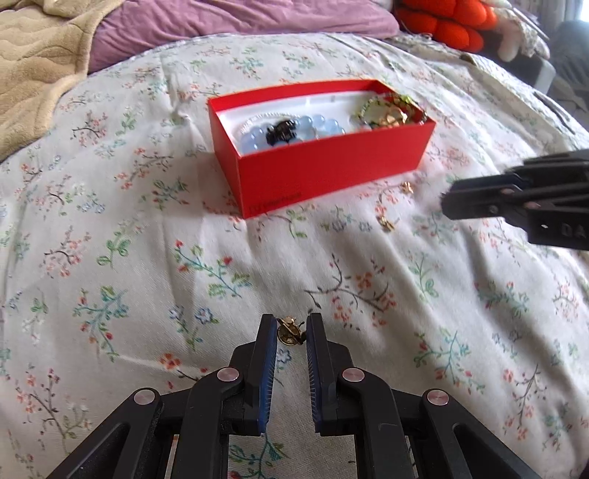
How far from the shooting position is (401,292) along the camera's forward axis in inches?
6.38

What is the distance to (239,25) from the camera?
0.439 metres

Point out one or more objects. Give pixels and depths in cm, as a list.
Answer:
- small gold earring (289, 332): 12.2 cm
- red box (331, 172): 19.7 cm

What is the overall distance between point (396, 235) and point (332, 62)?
12.85 inches

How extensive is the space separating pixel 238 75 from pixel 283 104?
0.145 metres

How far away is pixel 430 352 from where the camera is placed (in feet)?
0.456

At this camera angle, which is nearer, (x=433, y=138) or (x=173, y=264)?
(x=173, y=264)

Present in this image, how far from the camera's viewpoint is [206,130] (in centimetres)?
25.3

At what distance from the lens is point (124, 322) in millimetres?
135

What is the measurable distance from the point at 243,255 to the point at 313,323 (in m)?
0.081

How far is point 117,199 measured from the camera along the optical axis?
0.626 ft

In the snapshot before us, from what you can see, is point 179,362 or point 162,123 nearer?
point 179,362

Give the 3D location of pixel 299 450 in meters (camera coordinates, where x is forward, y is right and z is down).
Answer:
(0.105, 0.002, 0.100)

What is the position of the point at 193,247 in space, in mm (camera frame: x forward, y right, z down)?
(167, -66, 0)

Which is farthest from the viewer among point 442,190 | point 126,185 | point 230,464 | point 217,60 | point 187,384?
point 217,60

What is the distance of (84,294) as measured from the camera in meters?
0.142

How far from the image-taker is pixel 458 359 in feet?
0.444

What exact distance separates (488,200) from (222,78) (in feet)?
1.096
